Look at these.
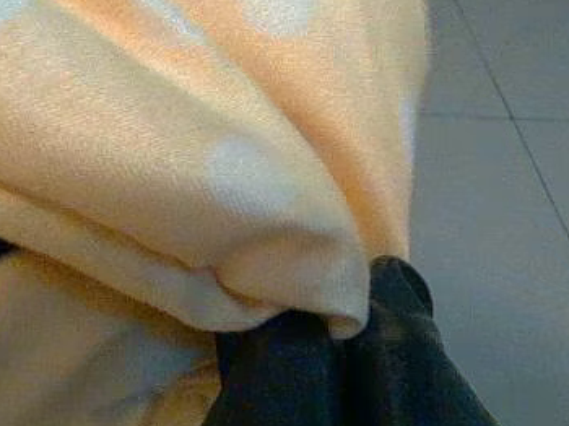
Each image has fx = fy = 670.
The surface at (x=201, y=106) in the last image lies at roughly 0.06 m from the camera.
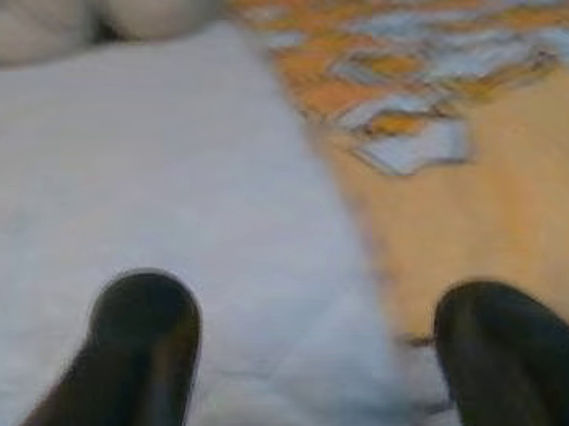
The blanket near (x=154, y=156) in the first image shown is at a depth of 0.06 m.
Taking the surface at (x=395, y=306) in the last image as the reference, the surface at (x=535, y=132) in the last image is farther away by 0.16 m.
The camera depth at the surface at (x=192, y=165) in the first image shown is 0.06 m.
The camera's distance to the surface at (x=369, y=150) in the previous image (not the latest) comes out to 0.09 m.
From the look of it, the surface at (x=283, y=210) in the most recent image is 0.60 m from the camera.
